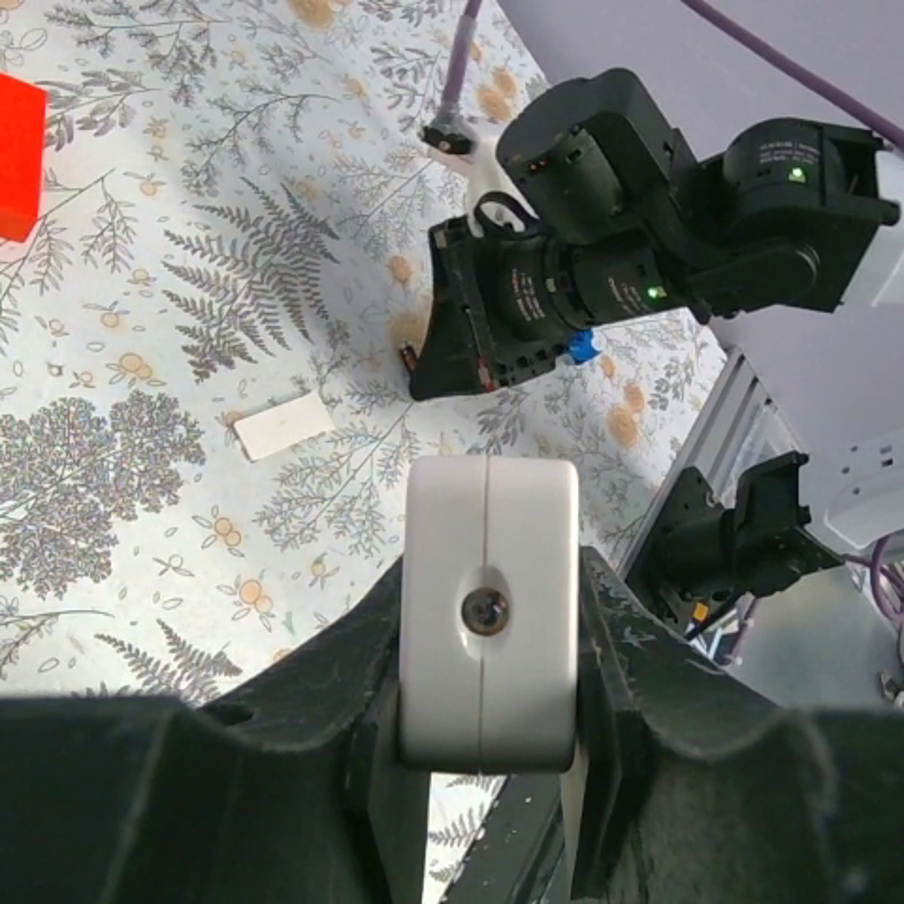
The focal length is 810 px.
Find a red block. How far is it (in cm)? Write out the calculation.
Pixel: (2, 215)
Opposite edges: (1, 237), (16, 79)
Apparent span = sqrt((16 - 1)**2 + (237 - 79)**2) = 159 px
True span ~ 7.9 cm
Distance from the camera = focal length * true span / apparent span = 810 * 7.9 / 159 = 40.2 cm
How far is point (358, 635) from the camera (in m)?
0.10
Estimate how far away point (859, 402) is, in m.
0.88
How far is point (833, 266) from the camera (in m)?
0.36
